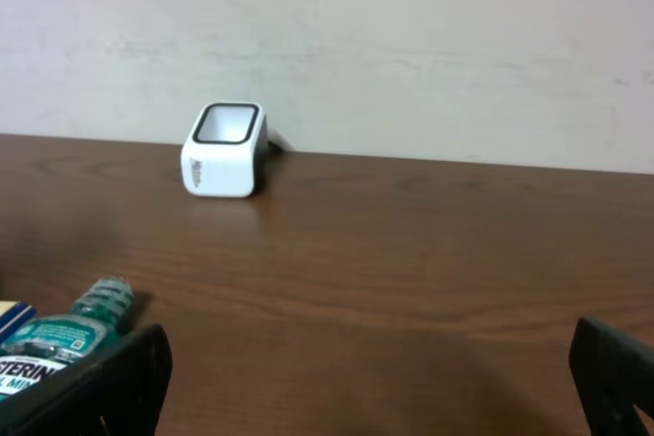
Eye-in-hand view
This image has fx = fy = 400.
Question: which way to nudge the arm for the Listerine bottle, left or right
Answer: Hmm, left.

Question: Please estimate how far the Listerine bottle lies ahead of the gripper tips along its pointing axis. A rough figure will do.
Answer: 12 cm.

